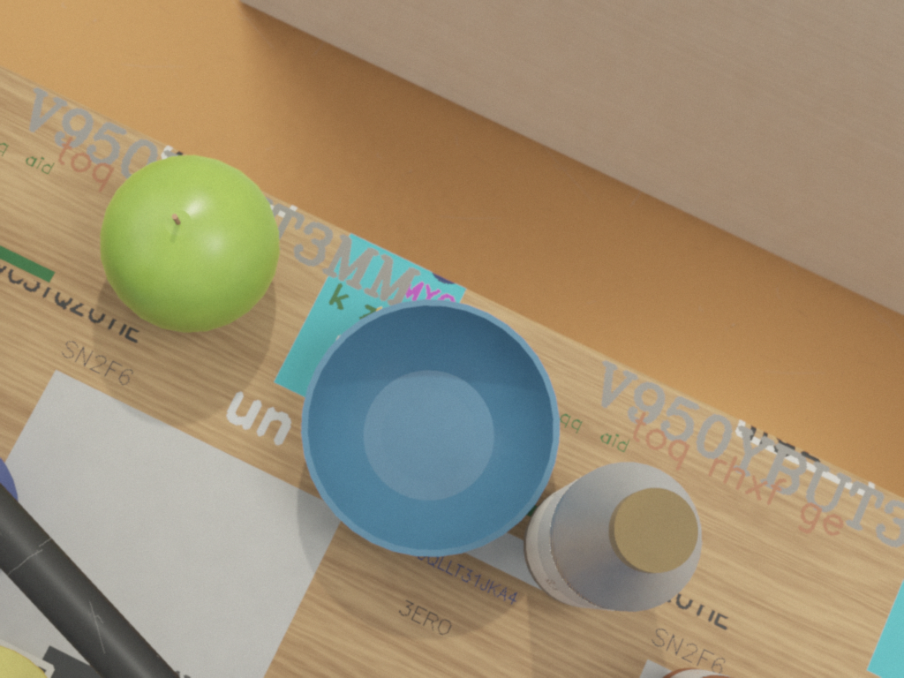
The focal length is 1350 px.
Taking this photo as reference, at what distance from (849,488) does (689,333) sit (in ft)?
2.332

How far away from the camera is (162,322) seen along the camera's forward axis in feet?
2.055

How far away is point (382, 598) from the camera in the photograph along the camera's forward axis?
65.3 centimetres

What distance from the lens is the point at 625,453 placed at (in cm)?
67.1

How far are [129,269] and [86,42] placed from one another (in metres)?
0.876

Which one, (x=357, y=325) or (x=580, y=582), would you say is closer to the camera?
(x=580, y=582)

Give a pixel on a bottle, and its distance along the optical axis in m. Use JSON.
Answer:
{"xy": [614, 539], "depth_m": 0.478}

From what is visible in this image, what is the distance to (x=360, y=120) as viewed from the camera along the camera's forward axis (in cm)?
140.4

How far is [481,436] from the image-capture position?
66.5 centimetres

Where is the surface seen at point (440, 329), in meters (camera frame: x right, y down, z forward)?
(-0.005, -0.005, 0.656)

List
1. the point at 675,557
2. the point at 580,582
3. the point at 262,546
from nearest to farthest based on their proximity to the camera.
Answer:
the point at 675,557 < the point at 580,582 < the point at 262,546

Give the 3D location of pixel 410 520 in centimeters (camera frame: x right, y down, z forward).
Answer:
(-2.0, 8.7, 64.7)

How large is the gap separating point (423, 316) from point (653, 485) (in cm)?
17.5

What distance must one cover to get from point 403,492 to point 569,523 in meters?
0.152

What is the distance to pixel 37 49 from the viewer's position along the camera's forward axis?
140.3 centimetres

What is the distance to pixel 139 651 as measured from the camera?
1.718 feet

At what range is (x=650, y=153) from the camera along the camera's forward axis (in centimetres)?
129.8

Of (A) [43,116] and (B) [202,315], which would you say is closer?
(B) [202,315]
